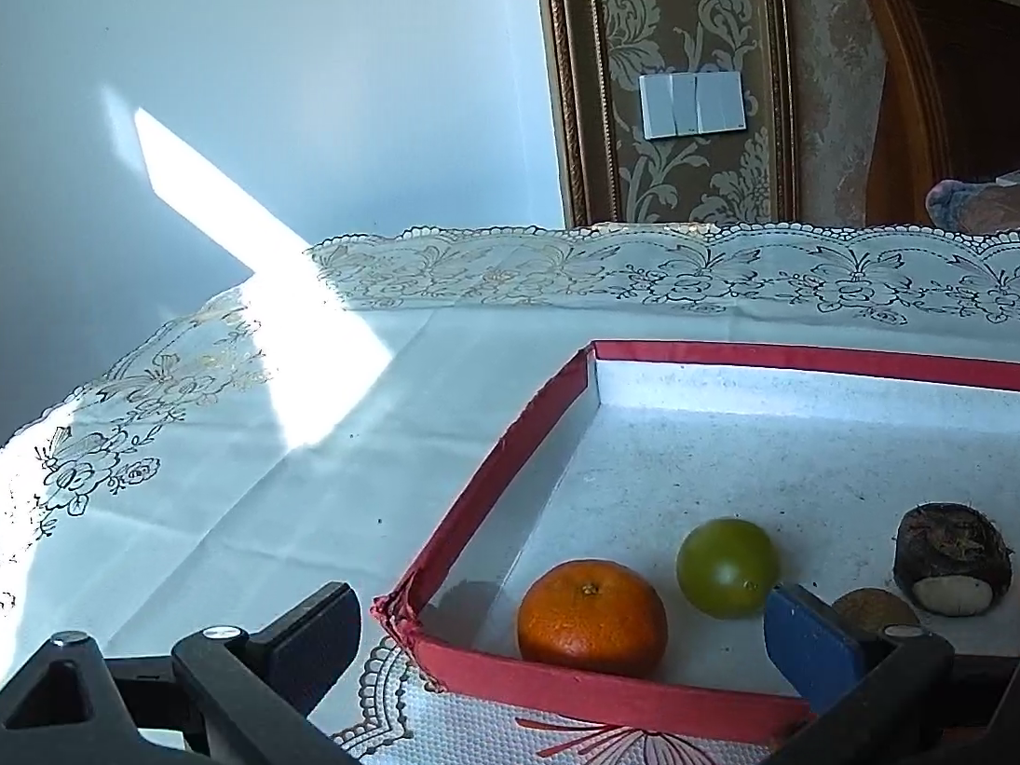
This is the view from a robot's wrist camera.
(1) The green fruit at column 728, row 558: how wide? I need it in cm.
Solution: 3.2cm
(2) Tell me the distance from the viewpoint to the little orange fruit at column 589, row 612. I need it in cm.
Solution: 18.4cm
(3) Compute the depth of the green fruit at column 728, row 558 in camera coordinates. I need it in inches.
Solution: 8.1in
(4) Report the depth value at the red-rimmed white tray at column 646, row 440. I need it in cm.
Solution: 31.7cm
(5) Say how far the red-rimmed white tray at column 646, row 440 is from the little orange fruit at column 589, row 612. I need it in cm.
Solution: 14.3cm
